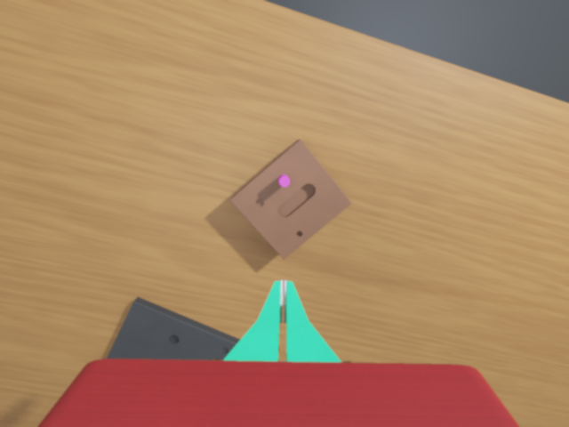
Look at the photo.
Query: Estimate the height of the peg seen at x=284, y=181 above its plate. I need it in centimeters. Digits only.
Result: 2.1
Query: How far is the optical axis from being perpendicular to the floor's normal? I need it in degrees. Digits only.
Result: 77
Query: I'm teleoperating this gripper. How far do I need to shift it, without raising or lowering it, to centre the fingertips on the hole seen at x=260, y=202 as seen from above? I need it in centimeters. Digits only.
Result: 1.5
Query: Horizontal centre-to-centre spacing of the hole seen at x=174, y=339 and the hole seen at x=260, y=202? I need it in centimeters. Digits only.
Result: 21.7
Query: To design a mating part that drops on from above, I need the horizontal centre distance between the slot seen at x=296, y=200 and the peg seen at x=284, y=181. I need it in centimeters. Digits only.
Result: 2.9
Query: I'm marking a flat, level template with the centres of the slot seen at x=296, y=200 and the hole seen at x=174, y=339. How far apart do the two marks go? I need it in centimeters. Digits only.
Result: 24.4
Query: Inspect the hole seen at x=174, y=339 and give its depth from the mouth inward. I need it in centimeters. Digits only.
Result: 0.6
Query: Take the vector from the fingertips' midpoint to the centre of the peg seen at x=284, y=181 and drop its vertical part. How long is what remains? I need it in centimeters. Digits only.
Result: 3.7
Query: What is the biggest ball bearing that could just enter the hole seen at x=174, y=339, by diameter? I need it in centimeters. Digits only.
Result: 1.3
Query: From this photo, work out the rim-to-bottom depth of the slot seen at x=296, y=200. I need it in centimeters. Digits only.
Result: 0.9
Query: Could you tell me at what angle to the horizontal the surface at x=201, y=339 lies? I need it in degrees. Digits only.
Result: 0
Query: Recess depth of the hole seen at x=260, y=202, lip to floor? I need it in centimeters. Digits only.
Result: 0.4
